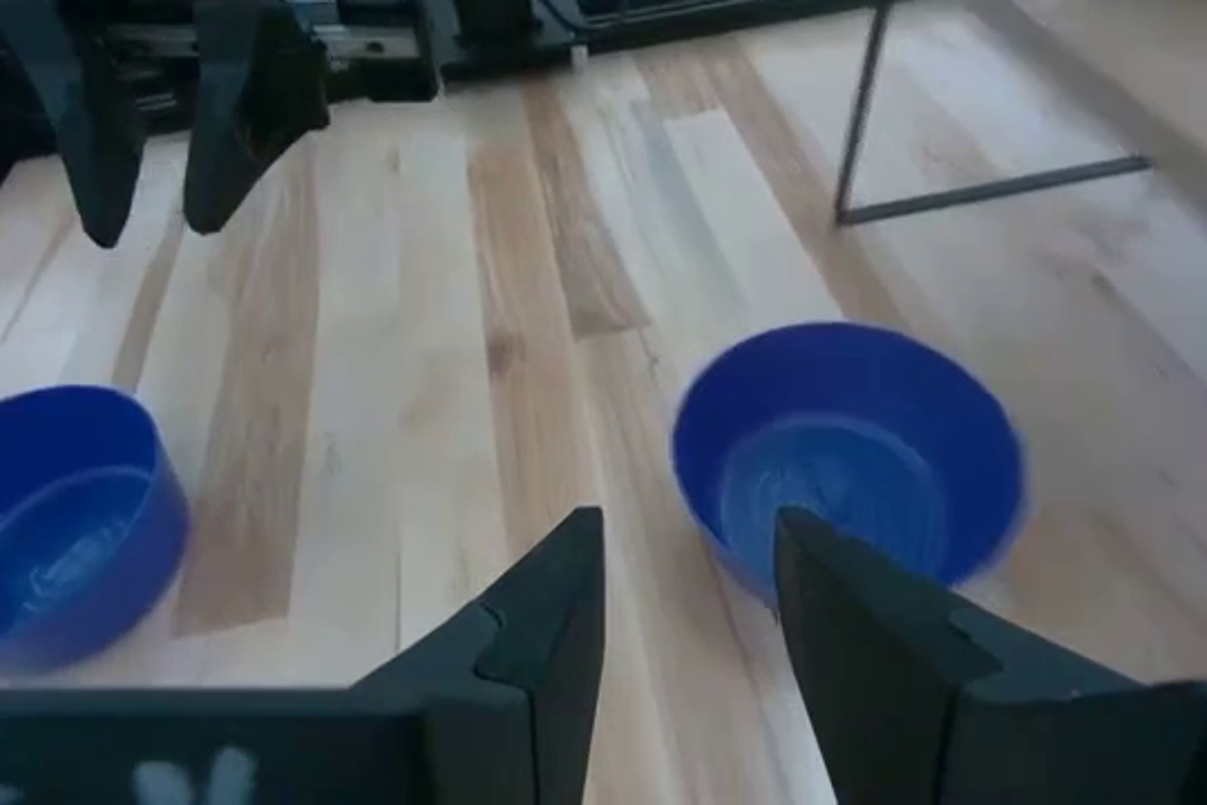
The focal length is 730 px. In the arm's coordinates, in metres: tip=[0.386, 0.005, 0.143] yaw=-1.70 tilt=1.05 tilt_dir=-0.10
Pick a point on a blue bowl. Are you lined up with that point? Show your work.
Blue bowl: pixel (43, 499)
Going straight down, the gripper lands at: (682, 775)
Offset right in the image ≈ -0.272 m
Offset up in the image ≈ 0.111 m
Image right, in the arm's axes = (cos(yaw), sin(yaw)) = (cos(-1.70), sin(-1.70)) = (-0.129, -0.992)
Image up, in the arm's axes = (-sin(yaw), cos(yaw)) = (0.992, -0.129)
Move = offset right · image right + offset up · image up = -0.272 · (-0.129, -0.992) + 0.111 · (0.992, -0.129) = (0.145, 0.256) m
Goal = tip + move = (0.386, 0.005) + (0.145, 0.256) = (0.531, 0.261) m
Distance to move = √(0.145² + 0.256²) = 0.294 m
Lined up (within 0.02 m)? 0.294 ≥ 0.02, so no
